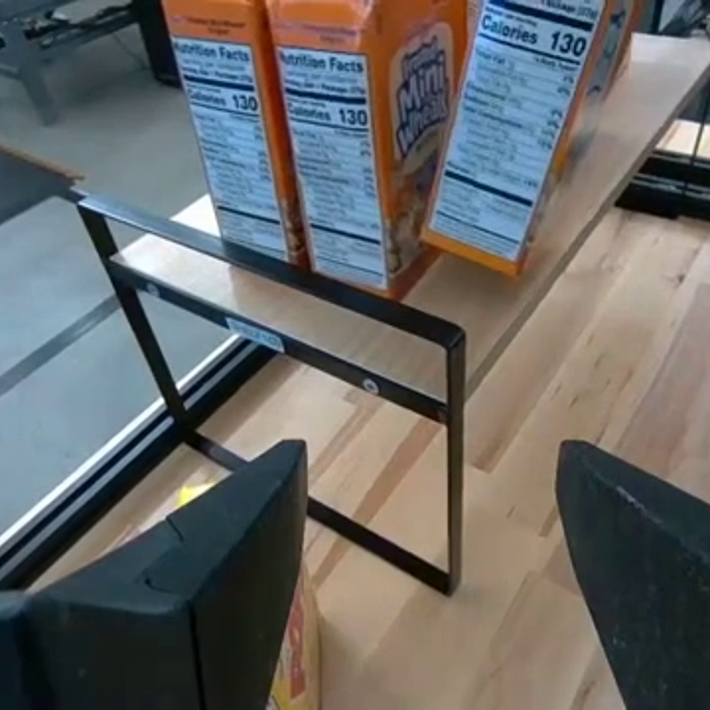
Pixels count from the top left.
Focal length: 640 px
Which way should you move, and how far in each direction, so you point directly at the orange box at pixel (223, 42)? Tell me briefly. Go 6.6 centimetres left and 8.4 centimetres up.
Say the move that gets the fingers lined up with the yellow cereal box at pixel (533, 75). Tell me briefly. Shift 3.8 centimetres right and 7.2 centimetres up.
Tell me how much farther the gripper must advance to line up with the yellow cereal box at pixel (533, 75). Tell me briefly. Close to 12.7 centimetres.
